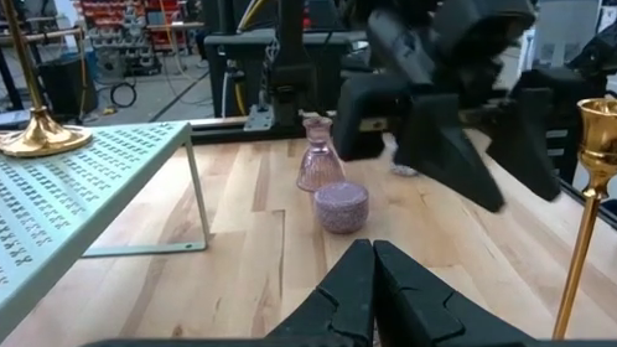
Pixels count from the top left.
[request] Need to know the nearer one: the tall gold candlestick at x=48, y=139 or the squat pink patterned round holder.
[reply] tall gold candlestick
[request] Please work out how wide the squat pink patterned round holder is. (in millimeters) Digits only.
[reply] 58
